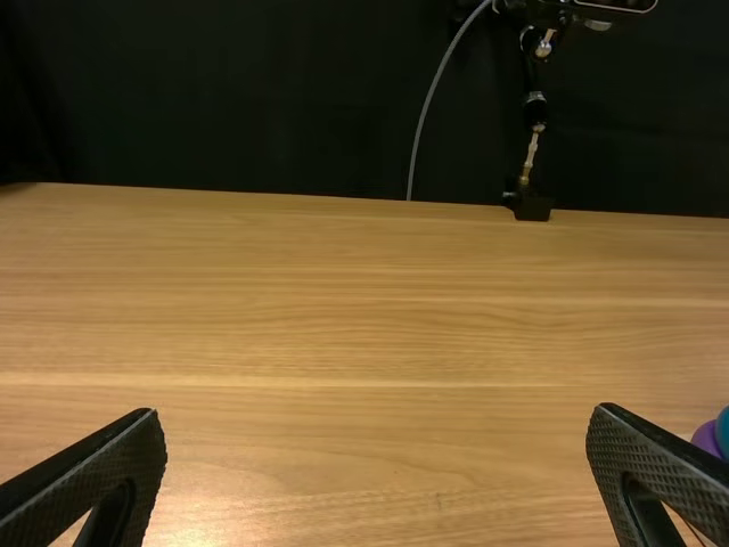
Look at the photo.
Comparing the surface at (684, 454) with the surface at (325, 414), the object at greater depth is the surface at (325, 414).
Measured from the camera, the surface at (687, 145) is 0.719 metres away.
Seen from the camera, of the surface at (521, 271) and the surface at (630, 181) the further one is the surface at (630, 181).
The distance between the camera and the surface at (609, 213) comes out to 0.645 metres.
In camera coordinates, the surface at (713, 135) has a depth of 0.712 metres.
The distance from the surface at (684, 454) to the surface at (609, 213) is 0.665 metres.
